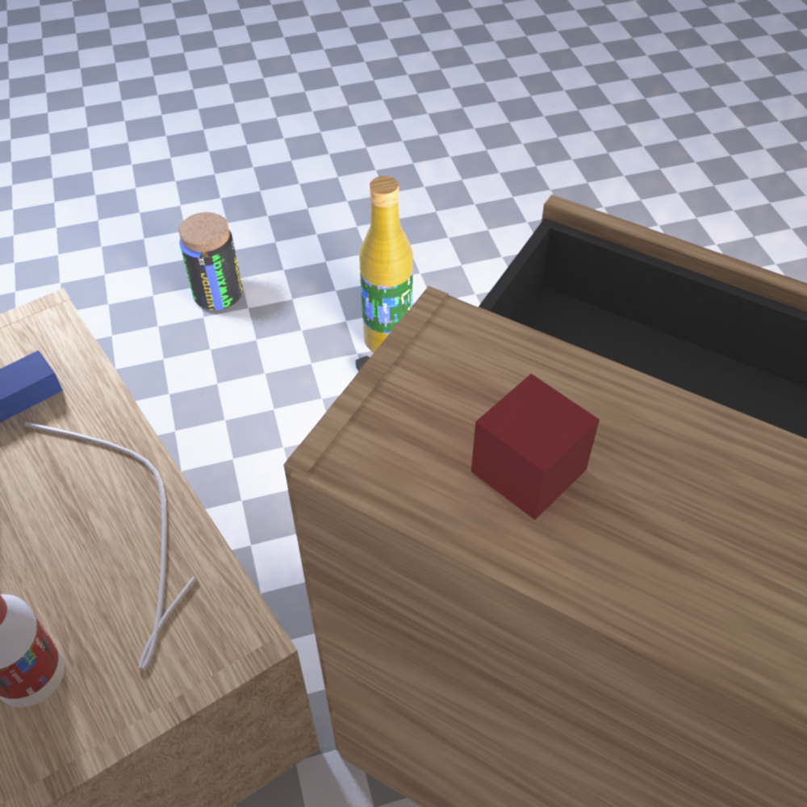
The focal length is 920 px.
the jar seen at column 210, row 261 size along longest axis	12.1 centimetres
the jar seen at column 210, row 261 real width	6.1 centimetres
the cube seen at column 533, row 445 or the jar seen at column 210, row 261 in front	The cube
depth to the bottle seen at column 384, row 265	100.0 centimetres
